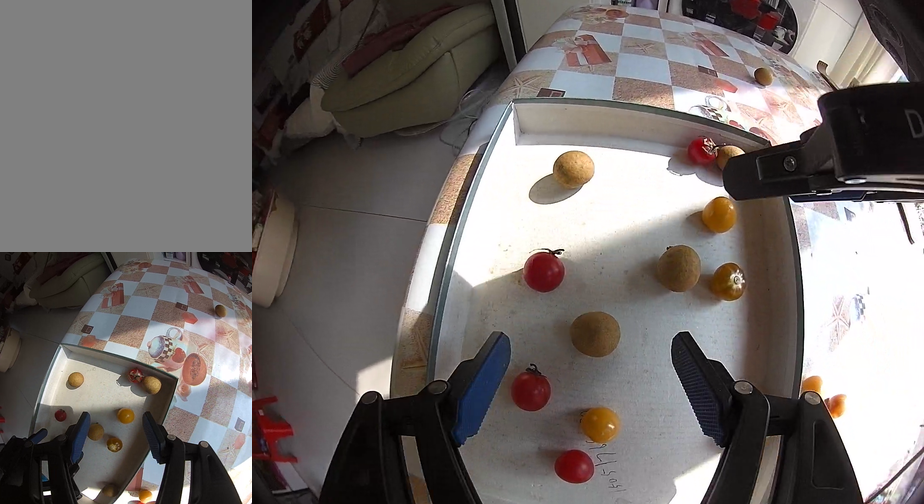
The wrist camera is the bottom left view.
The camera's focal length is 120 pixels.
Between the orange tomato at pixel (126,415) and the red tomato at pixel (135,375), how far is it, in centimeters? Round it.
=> 6 centimeters
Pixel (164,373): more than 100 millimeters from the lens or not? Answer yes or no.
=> yes
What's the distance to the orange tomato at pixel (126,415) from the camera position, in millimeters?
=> 153 millimeters
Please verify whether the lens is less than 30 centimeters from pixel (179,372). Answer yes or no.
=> yes
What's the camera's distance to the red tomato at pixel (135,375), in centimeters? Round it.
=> 17 centimeters
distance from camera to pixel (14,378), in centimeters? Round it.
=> 121 centimeters
